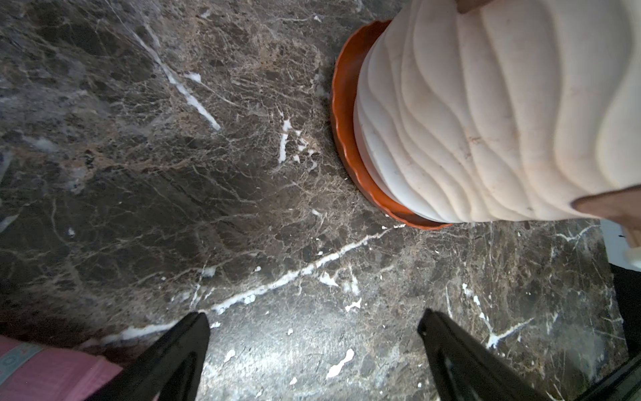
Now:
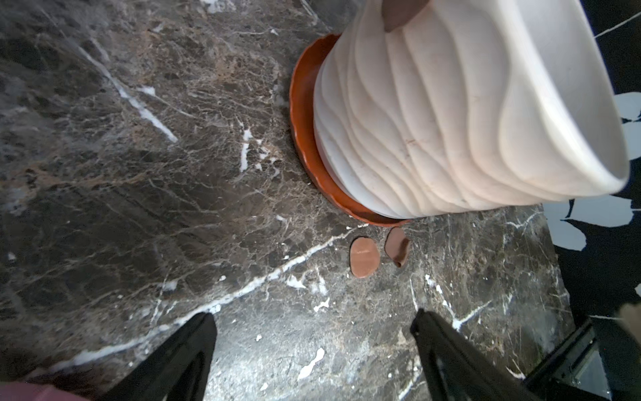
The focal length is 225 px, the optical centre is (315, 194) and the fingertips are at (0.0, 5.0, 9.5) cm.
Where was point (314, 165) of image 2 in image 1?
[353, 160]
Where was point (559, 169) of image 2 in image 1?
out of view
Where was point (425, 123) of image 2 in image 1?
[497, 119]
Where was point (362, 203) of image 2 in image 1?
[403, 202]
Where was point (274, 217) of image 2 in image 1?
[310, 211]
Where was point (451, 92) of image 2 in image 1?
[539, 84]
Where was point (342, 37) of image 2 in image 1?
[394, 23]
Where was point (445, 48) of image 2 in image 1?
[539, 31]
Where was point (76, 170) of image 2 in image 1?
[128, 154]
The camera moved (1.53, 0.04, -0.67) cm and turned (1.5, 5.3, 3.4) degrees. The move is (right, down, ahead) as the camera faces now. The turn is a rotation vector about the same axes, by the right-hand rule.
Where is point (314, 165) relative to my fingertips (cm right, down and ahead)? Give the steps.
Match in image 1: (353, 160)
Lens distortion: small
Corrected for the turn = (353, 160) rotated by (-1.5, -5.3, -3.4) degrees = (330, 165)
Disparity in x = 330 - 314 = 16 px
Pixels from centre = 330 - 315 = 15 px
Depth = (focal length * move right - pixels from centre * move ahead) / disparity = (225 * 1.53 - 15 * (-0.67)) / 16 = (344.25 - (-10.05)) / 16 = 354.3 / 16 = 22.1 cm
Right of the camera: about -0.1 cm
Down from the camera: about -2.6 cm
Offset = (right, down, depth) - fingertips = (-0.1, -2.6, 22.1) - (0.0, 5.0, 9.5) = (-0.1, -7.6, 12.6) cm
Between the fingers? no
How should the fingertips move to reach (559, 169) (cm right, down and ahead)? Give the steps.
Match in image 1: out of view, so can't triangulate
Depth by eye: about 9.9 cm
Right of the camera = (x - centre x) * depth / focal length = (559 - 315) * 9.9 / 225 = 10.7 cm
Down from the camera = (y - centre y) * depth / focal length = (169 - 194) * 9.9 / 225 = -1.1 cm
Offset = (right, down, depth) - fingertips = (10.7, -1.1, 9.9) - (0.0, 5.0, 9.5) = (10.7, -6.1, 0.4) cm
Between the fingers? no
